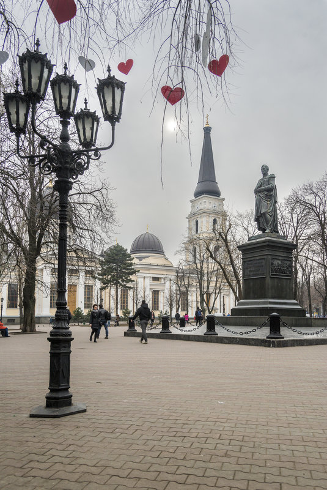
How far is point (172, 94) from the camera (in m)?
3.723
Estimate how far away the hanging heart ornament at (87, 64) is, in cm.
394.4
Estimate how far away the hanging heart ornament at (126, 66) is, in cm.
403.5
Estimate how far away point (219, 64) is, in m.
3.738
